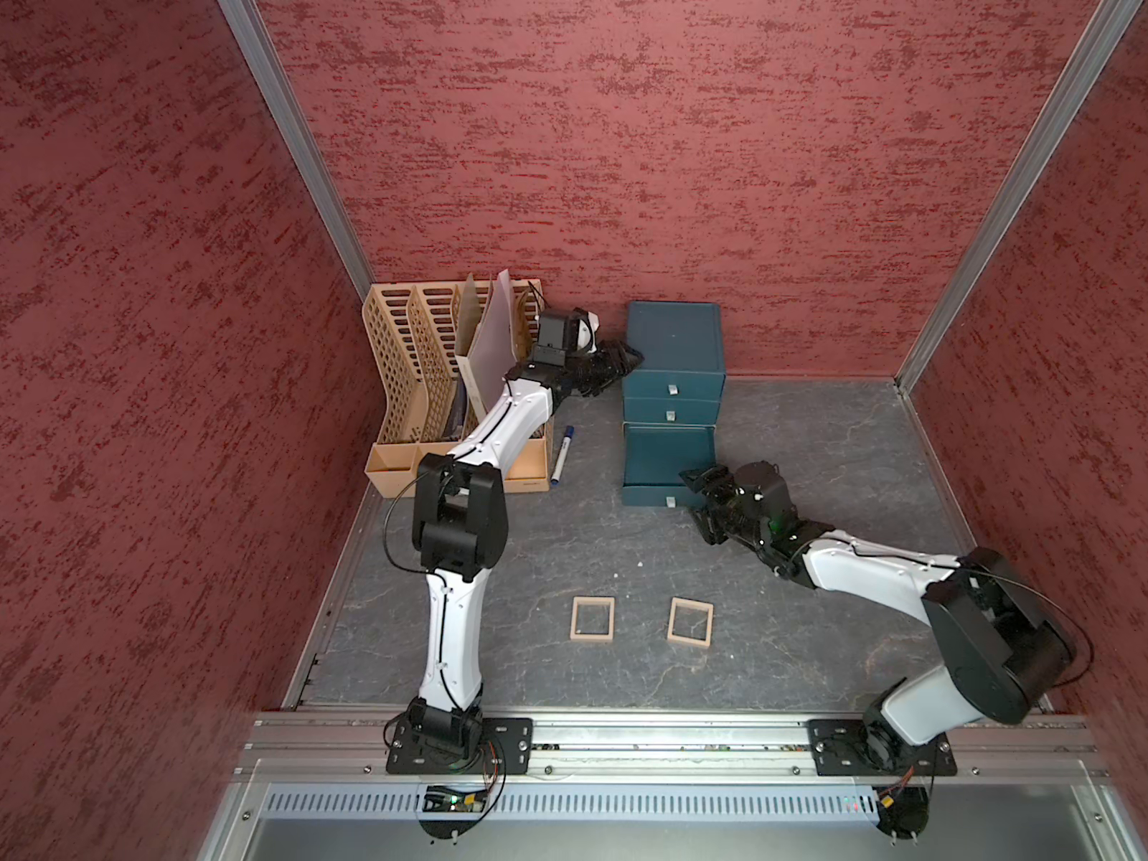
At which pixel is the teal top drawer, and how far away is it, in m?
(703, 385), 0.962 m
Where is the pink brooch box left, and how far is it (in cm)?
(591, 618), 88.0 cm
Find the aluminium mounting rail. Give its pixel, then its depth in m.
(573, 750), 0.768 m
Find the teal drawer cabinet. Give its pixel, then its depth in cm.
(679, 379), 96.3 cm
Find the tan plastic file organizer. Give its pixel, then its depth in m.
(412, 326), 0.991 m
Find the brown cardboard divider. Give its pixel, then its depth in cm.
(466, 296), 99.5 cm
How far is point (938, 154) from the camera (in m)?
0.87
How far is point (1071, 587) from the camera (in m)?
0.80
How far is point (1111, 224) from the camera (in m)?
0.74
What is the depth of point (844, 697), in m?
0.80
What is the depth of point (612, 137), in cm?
84.2
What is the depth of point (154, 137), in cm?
60.5
